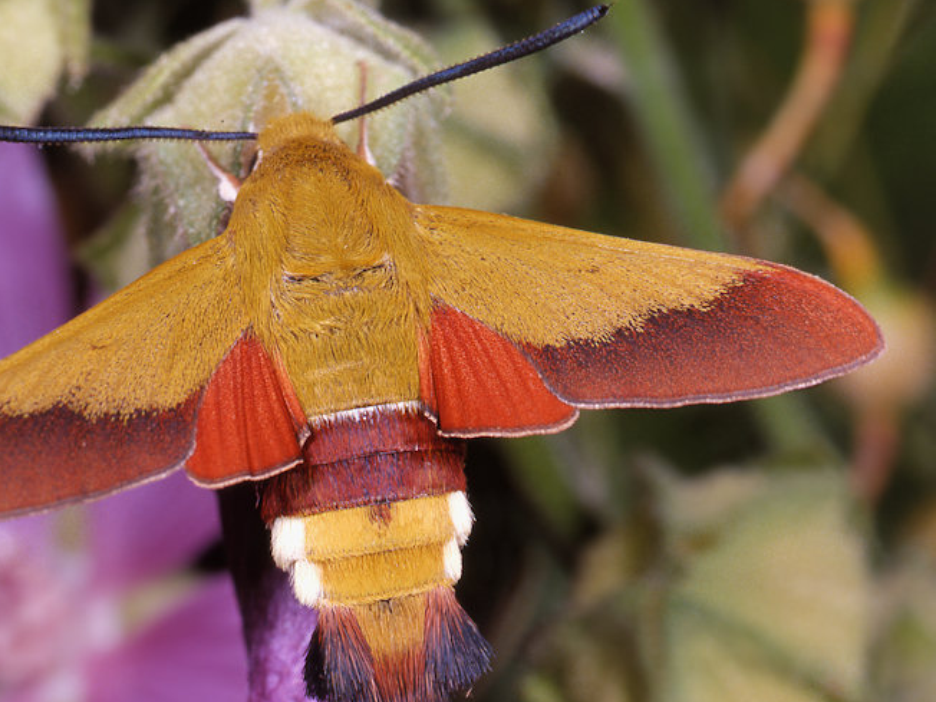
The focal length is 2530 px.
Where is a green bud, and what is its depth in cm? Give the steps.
Location: (254, 95)
Opposite edges: (91, 261), (412, 35)
Size in the image = sqrt((412 - 91)**2 + (261 - 35)**2) = 393 px
Physical size ~ 1.7 cm
Depth = focal length * physical size / size in the image = 2530 * 1.7 / 393 = 10.9 cm
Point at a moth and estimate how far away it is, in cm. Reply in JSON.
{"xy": [361, 381], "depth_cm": 10.0}
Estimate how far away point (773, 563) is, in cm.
12.3
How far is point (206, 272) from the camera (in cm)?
10.3
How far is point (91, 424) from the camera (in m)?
0.100
